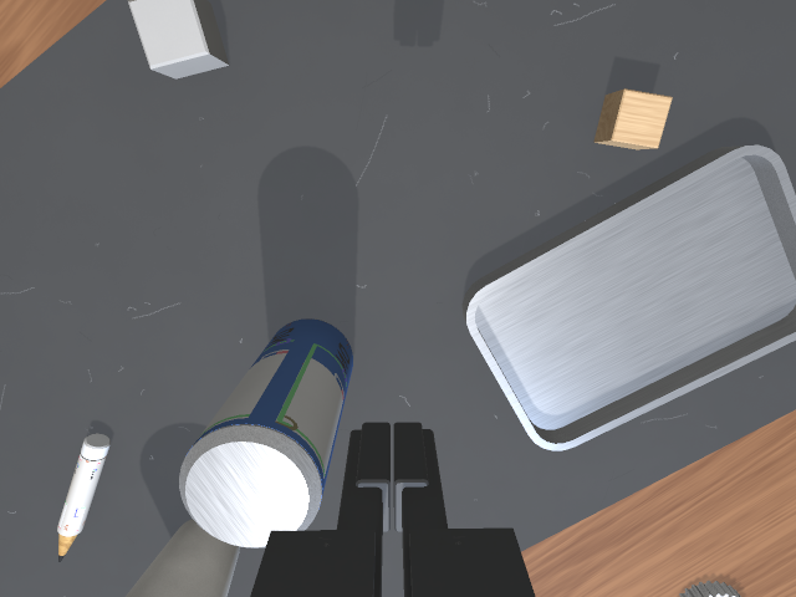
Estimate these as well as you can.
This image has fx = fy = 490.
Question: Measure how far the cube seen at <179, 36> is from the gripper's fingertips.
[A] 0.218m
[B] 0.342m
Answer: A

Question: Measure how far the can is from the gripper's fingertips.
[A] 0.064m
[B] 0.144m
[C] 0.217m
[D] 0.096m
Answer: A

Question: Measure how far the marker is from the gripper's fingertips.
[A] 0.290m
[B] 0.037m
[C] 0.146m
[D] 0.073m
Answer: A

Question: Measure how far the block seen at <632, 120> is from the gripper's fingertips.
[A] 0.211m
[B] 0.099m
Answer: A

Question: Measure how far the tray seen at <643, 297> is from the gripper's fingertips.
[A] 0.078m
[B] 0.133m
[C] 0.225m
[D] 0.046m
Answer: C

